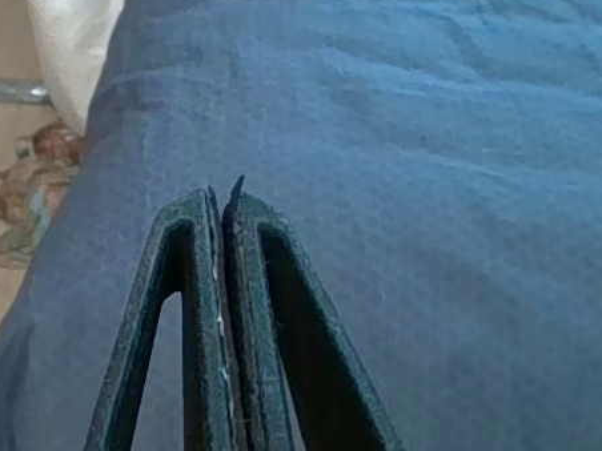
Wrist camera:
Is it more than 700mm from the camera to the spot at (596,158)? Answer in JSON.

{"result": false}

The spot at (417,75) or the spot at (576,322): which one is farther away from the camera? Answer in JSON.

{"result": "spot at (417,75)"}

Are the camera and the spot at (508,76) separated by more than 700mm? Answer in JSON.

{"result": false}

I'm wondering how far the spot at (596,158) is from the spot at (501,213). Measure in mm. Roughly is fine. Answer in JSON.

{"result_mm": 62}

Which has the larger depth value, the spot at (326,108) or the spot at (12,139)? Answer in JSON.

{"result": "spot at (12,139)"}

Find the distance between the spot at (12,139) and the spot at (417,75). Measure in mm. Roughly is fine. Answer in JSON.

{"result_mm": 897}

Estimate how far from the lens the spot at (501,213) is. Measure in mm. Roughly is fine. Answer in JSON.

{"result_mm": 396}

